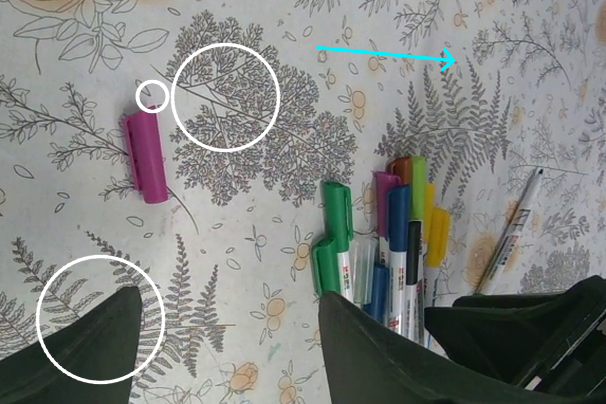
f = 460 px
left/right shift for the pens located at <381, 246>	right 10 cm
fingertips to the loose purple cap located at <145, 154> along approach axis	7 cm
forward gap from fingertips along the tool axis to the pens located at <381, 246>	11 cm
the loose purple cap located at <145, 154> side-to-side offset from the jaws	left 4 cm
